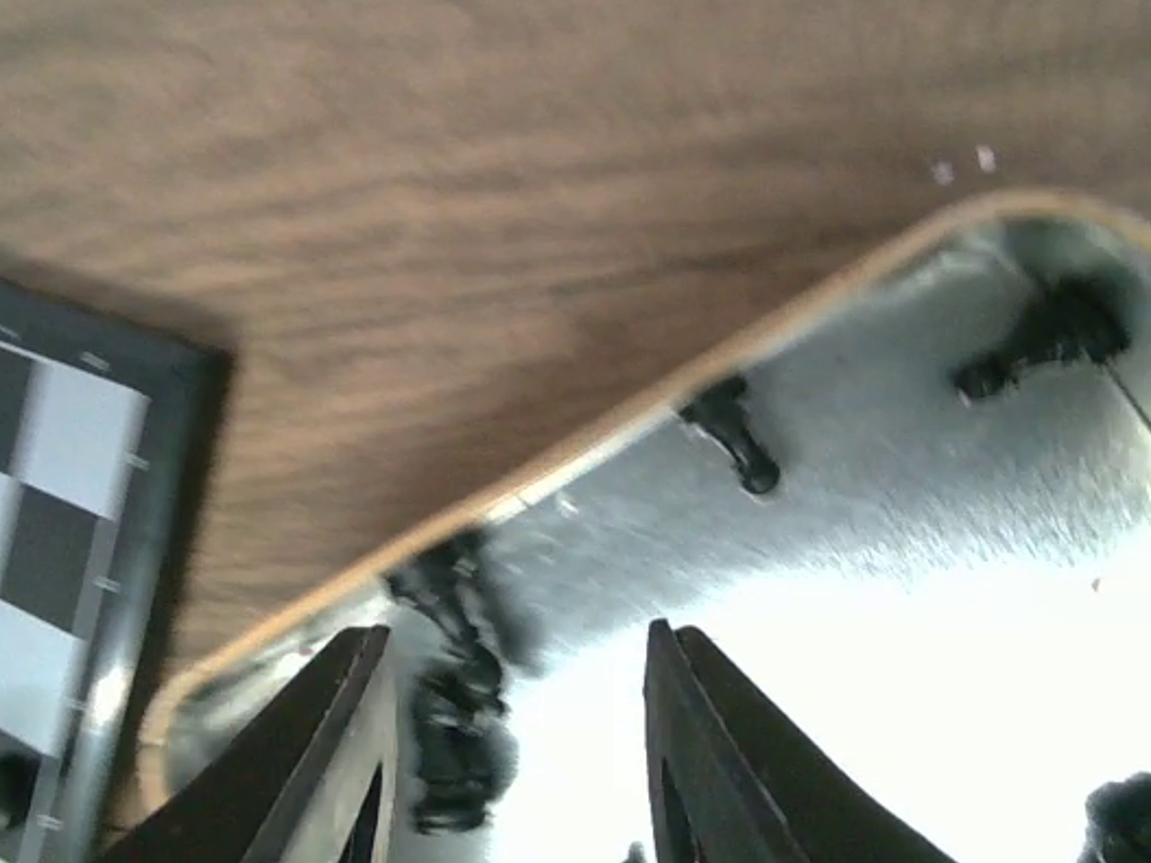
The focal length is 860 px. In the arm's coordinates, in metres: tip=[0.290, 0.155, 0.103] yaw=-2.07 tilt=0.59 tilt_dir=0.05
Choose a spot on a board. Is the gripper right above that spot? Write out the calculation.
Board: pixel (12, 440)
Spot straight below the gripper: (657, 559)
Gap right in the image ≈ -0.165 m
Gap up in the image ≈ 0.022 m
Image right, in the arm's axes = (cos(yaw), sin(yaw)) = (cos(-2.07), sin(-2.07)) = (-0.479, -0.878)
Image up, in the arm's axes = (-sin(yaw), cos(yaw)) = (0.878, -0.479)
Move = gap right × image right + gap up × image up = -0.165 × (-0.479, -0.878) + 0.022 × (0.878, -0.479) = (0.098, 0.134) m
Target = tip + move = (0.290, 0.155) + (0.098, 0.134) = (0.388, 0.289) m
Length of the move = √(0.098² + 0.134²) = 0.166 m
Lined up (within 0.02 m)? 0.166 ≥ 0.02, so no
